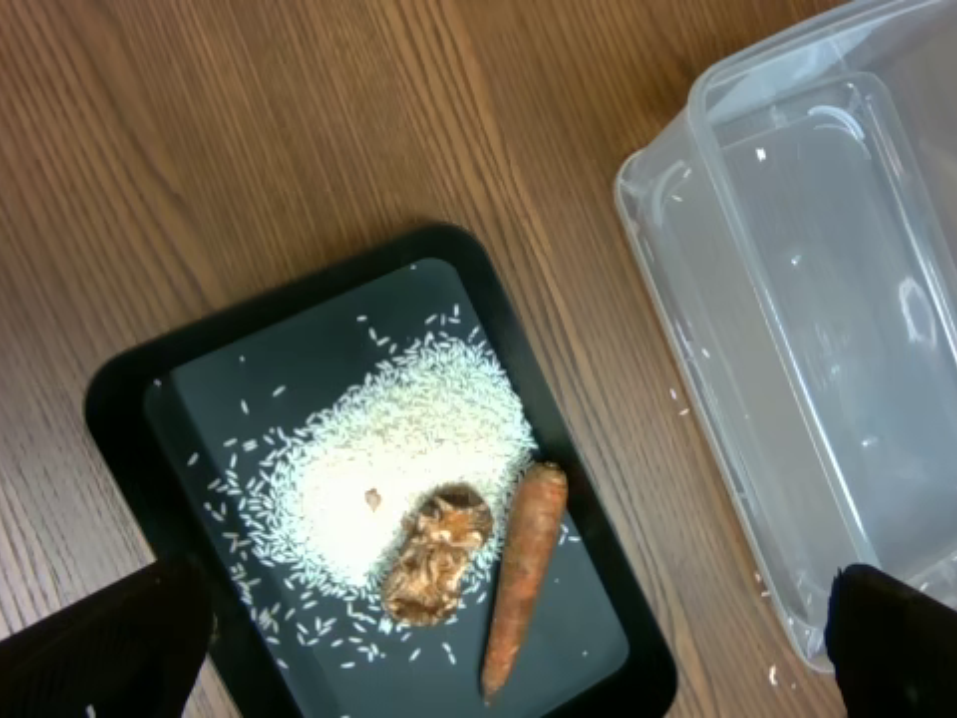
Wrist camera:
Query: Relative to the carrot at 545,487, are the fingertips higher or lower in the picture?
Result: lower
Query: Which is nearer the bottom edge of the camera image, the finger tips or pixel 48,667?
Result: pixel 48,667
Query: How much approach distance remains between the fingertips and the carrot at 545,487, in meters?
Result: 0.193m
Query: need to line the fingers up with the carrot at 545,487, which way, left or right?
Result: right
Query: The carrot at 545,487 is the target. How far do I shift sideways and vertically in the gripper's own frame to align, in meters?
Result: right 0.011m and down 0.127m
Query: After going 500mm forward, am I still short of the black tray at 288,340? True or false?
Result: false
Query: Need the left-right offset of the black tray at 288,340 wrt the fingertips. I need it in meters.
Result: left 0.116m
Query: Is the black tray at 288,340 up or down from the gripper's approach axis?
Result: down
